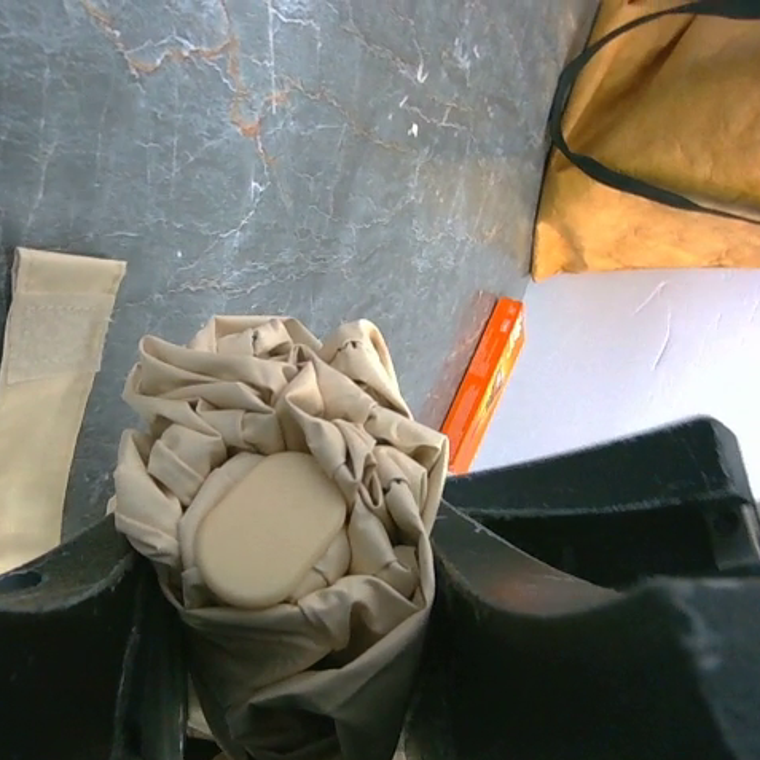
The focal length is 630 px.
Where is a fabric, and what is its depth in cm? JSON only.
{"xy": [301, 681], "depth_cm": 8.9}
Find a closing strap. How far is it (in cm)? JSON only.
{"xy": [64, 293], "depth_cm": 15.1}
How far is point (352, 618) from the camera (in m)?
0.088
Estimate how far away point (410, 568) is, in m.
0.092
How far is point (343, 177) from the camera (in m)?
0.252
